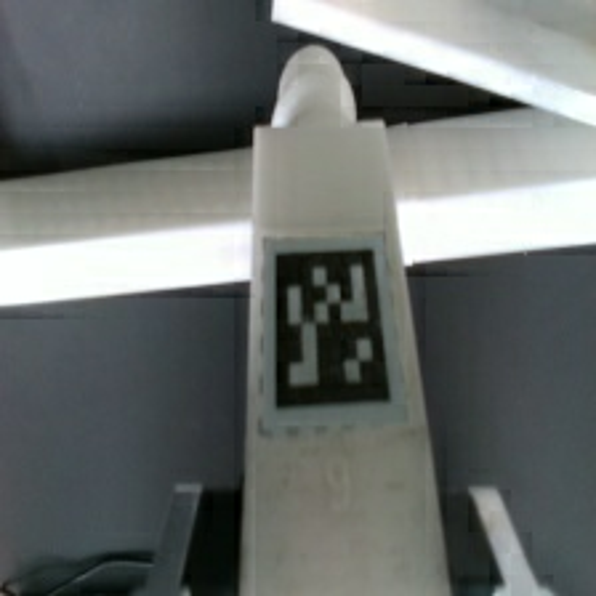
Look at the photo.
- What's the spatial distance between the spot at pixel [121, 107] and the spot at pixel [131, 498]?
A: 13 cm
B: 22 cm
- B
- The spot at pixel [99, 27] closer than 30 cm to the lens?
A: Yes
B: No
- A
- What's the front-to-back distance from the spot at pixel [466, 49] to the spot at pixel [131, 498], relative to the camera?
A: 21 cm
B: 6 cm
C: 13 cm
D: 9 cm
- A
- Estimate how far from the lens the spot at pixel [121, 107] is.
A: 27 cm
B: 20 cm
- B
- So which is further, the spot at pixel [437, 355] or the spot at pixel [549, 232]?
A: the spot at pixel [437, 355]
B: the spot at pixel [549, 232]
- A
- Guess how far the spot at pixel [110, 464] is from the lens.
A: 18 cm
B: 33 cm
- B
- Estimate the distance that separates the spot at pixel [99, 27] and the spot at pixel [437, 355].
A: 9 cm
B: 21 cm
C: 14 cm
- B
